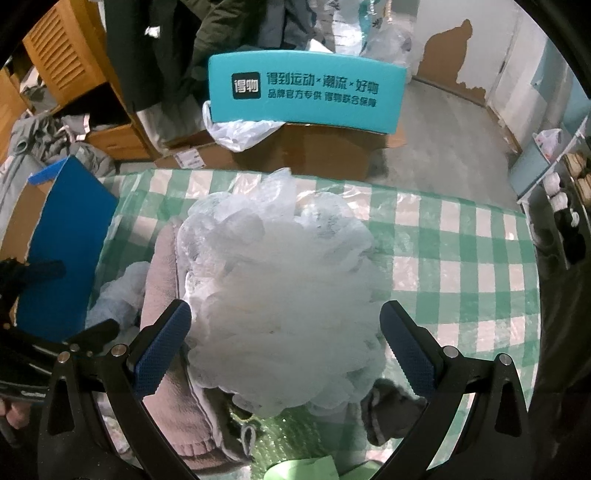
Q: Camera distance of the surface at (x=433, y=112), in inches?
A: 34 in
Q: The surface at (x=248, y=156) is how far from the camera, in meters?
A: 0.48 m
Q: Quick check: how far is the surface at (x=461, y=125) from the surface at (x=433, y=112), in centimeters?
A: 18 cm
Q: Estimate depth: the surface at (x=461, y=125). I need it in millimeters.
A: 821 mm
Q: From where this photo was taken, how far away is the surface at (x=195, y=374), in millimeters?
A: 112 mm
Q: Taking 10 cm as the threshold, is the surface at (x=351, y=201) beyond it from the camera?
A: yes
